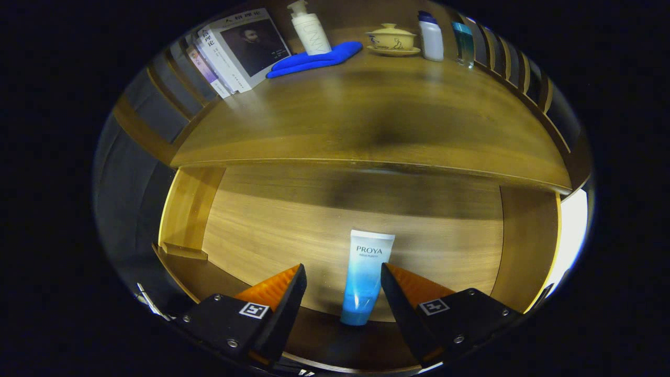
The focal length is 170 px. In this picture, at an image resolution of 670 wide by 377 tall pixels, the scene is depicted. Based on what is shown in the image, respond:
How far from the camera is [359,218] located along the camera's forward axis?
0.201 metres

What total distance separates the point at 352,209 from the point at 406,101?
14.8 cm

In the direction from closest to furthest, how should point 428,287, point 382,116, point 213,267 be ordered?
point 428,287
point 382,116
point 213,267

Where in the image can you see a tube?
[366,274]

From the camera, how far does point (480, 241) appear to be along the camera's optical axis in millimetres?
155

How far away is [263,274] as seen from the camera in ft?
0.647

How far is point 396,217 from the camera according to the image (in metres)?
0.192

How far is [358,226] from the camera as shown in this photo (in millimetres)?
197

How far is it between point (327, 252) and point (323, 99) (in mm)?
189

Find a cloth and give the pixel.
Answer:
(314, 58)

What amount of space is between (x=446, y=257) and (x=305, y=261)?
17.1 cm

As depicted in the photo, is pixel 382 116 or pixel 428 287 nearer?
pixel 428 287

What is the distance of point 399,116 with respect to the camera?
0.109 metres

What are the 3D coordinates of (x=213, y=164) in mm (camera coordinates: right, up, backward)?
(-139, 39, -148)

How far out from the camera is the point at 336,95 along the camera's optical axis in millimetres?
136

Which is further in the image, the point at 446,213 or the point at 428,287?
the point at 446,213

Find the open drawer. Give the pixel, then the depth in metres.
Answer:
(261, 230), 0.221 metres

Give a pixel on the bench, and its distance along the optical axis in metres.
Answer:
(366, 115), 0.116 metres

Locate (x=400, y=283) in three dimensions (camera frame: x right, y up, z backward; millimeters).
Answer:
(42, -70, -99)

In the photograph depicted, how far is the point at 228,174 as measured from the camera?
279 millimetres

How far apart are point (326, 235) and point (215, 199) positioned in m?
0.234
